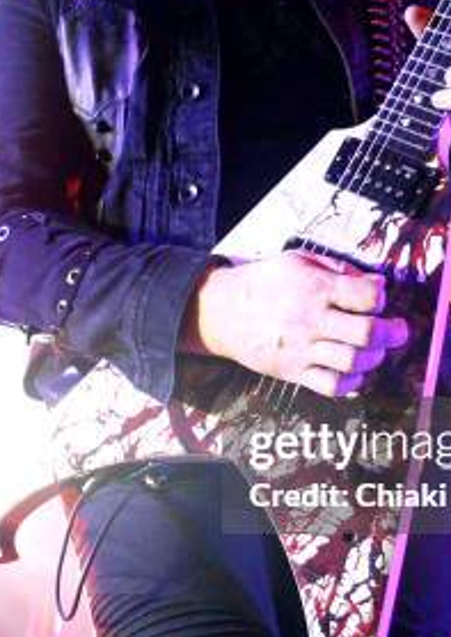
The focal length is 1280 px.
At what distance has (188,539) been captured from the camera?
1667 millimetres

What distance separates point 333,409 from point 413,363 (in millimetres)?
121

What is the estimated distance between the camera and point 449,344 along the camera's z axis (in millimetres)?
1835

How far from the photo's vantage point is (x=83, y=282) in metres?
1.69

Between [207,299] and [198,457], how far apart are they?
22 centimetres

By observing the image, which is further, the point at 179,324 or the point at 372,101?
the point at 372,101

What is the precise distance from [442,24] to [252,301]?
52 cm

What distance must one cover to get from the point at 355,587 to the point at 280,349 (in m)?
0.31

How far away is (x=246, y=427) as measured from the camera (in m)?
1.70

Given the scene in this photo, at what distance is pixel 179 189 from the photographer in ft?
6.17

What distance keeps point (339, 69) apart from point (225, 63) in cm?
18

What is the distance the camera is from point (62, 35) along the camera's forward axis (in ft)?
6.45

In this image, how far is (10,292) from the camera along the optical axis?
176cm

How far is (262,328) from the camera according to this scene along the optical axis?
1.57 meters

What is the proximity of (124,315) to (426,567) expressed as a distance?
53 centimetres

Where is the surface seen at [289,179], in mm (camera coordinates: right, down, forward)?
(89, -193, 1768)

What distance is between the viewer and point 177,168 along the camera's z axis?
6.20 feet

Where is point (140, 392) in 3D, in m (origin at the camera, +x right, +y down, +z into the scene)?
(-0.11, 0.10, 1.74)

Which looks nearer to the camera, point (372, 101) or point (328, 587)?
point (328, 587)

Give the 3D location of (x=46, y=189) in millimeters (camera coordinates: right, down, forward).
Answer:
(-265, -193, 1906)

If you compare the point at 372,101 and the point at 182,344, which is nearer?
the point at 182,344
